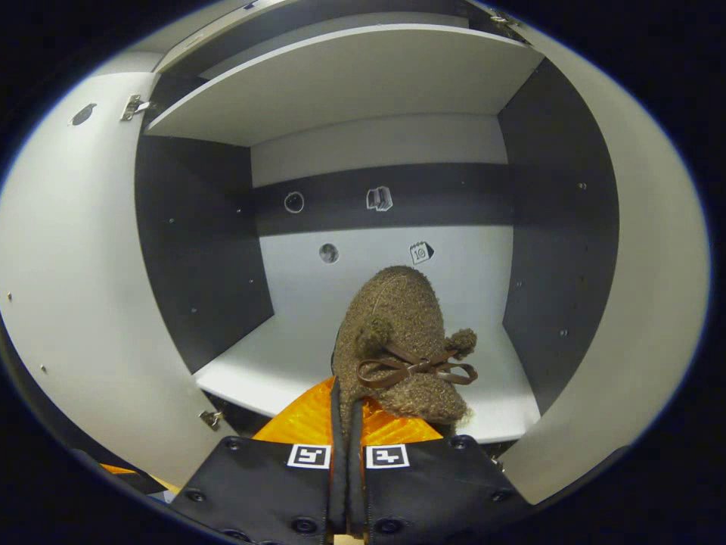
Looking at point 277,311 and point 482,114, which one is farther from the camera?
point 277,311

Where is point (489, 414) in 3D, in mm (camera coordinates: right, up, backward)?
(153, -186, -208)

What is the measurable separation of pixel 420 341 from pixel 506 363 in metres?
0.27

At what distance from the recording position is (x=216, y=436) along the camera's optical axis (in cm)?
28.4

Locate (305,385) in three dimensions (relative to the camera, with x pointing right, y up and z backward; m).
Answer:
(-0.078, -0.180, -0.297)

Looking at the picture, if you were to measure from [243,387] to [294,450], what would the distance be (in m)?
0.30

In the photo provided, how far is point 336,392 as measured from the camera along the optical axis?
11.5cm

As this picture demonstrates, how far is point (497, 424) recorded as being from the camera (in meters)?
0.19

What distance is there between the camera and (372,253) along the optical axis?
433 millimetres

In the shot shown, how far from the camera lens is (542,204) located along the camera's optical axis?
0.742 ft

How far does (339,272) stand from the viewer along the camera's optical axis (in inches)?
18.20

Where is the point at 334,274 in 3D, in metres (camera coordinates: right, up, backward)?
(-0.055, -0.004, -0.466)

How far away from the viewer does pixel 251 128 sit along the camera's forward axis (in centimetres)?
32.1

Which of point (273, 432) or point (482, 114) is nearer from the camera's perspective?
point (273, 432)

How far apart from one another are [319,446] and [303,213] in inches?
17.20

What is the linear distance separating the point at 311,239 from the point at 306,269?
0.231 ft

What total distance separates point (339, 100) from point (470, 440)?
0.43 meters

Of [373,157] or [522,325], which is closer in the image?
[522,325]

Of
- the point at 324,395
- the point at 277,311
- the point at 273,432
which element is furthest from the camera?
the point at 277,311

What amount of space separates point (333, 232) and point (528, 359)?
404mm

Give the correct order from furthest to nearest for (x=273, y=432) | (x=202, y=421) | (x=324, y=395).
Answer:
(x=202, y=421)
(x=324, y=395)
(x=273, y=432)

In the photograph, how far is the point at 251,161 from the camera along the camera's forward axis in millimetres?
432

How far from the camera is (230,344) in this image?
393mm
